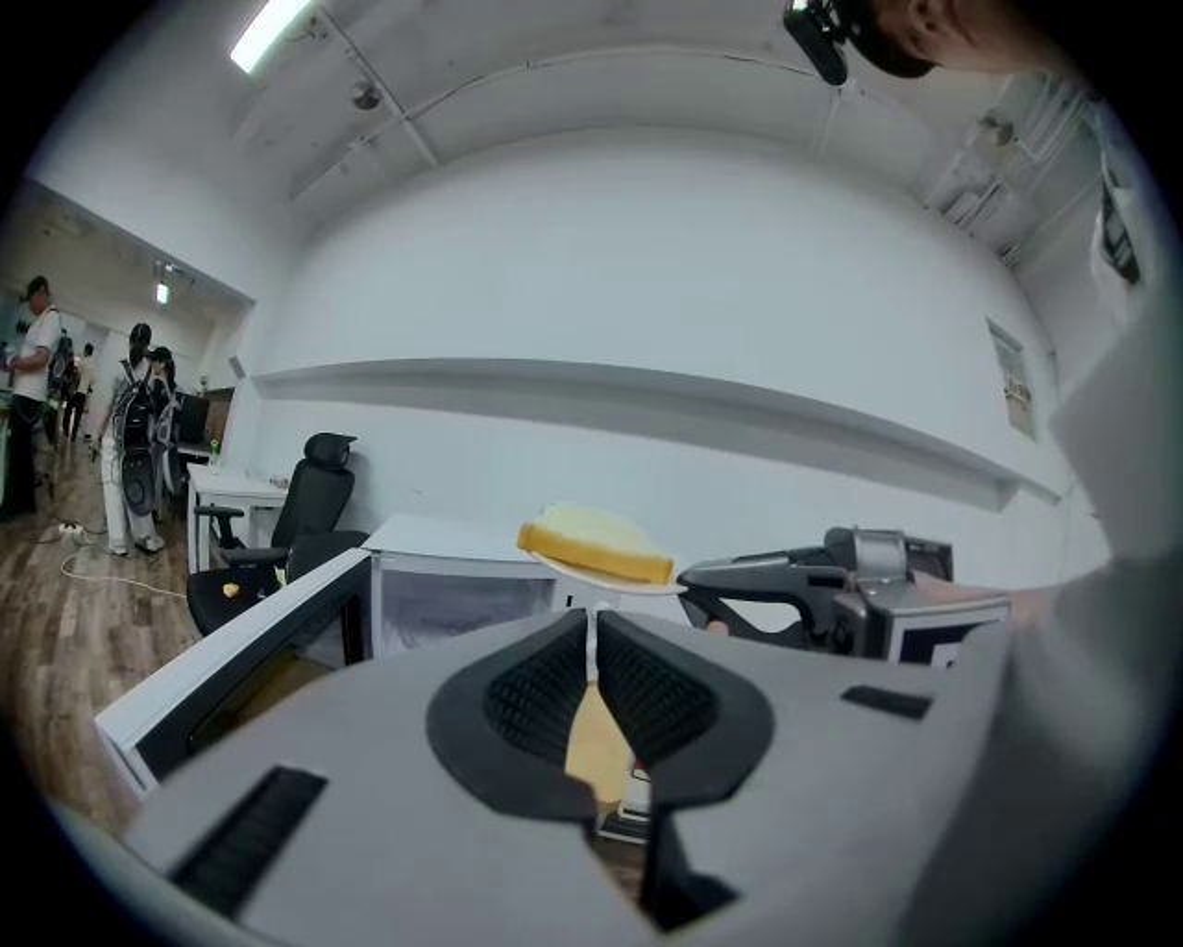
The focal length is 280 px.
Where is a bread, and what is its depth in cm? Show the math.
Location: (597, 546)
Edge pixels: (527, 521), (672, 565)
Apparent size = sqrt((672 - 527)^2 + (565 - 521)^2) = 152 px
Physical size ≈ 10.5 cm
Distance from the camera = focal length * physical size / apparent size = 280 * 10.5 / 152 = 19.3 cm
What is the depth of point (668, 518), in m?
0.867
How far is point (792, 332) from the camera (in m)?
0.677
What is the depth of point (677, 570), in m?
0.197
